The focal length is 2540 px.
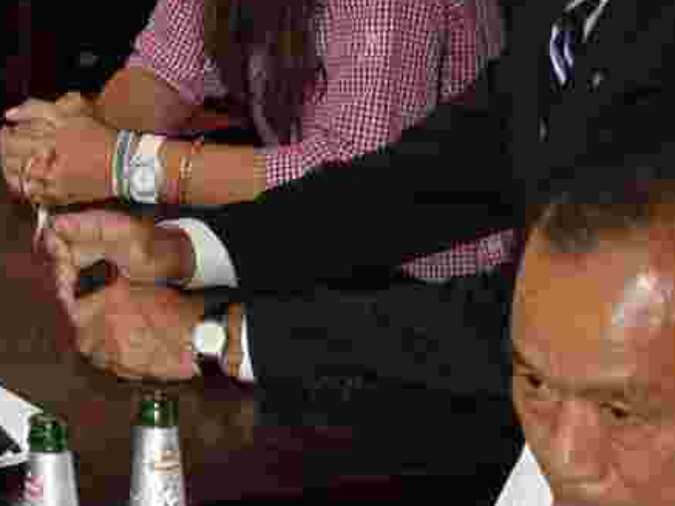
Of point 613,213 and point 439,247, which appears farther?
point 439,247

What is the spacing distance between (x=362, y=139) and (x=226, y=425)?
2.87ft

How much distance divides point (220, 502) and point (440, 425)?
0.30 m

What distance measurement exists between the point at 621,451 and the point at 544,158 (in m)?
0.90

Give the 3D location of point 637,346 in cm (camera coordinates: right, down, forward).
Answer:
(23, 7, 192)

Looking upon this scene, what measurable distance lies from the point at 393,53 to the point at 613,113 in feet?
2.37

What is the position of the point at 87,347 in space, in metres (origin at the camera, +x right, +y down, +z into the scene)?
(-0.26, 0.10, 2.67)

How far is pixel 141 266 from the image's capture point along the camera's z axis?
9.41ft

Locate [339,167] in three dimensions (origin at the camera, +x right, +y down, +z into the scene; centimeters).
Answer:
(0, -10, 303)

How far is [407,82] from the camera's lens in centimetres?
336

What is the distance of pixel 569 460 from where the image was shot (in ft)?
6.36

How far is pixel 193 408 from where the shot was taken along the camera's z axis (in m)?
2.56

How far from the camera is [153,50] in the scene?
12.3ft

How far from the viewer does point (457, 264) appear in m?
3.37

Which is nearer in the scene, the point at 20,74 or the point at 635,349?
the point at 635,349

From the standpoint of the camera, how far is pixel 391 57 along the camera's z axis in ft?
11.0

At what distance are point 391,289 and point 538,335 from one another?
2.43 feet

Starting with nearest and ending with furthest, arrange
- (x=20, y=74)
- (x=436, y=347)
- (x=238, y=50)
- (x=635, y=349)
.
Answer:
(x=635, y=349) < (x=436, y=347) < (x=238, y=50) < (x=20, y=74)

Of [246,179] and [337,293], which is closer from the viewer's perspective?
[337,293]

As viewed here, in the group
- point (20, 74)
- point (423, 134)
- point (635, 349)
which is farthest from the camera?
point (20, 74)

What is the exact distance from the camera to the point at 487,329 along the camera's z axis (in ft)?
8.55

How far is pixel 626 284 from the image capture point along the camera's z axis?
6.30 feet

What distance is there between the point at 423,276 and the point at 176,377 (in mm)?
795
